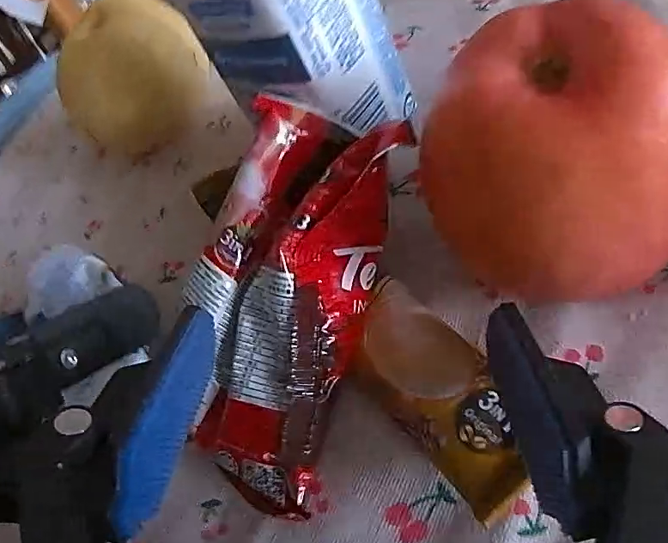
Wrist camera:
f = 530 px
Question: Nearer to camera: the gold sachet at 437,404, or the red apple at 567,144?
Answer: the red apple

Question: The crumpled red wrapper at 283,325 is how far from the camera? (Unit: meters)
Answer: 0.133 meters

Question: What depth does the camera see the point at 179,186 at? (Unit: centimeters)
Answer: 23.2 centimeters

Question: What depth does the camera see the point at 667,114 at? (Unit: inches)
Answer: 3.5 inches

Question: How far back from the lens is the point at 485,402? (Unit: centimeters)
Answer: 11.8 centimeters

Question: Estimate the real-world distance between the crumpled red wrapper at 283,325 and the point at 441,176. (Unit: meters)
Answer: 0.053 meters

